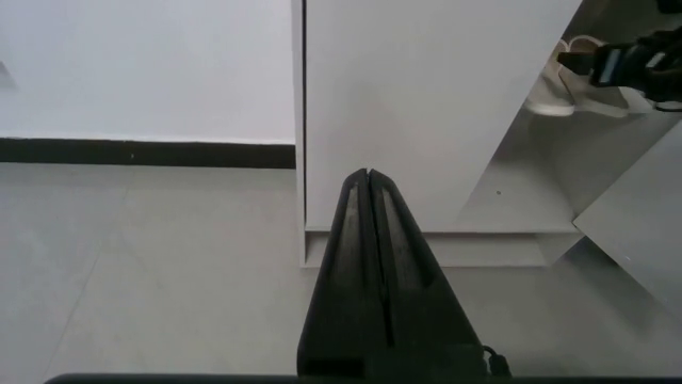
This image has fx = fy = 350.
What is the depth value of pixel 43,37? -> 18.5in.
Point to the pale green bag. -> I don't see the pale green bag anywhere in the frame.
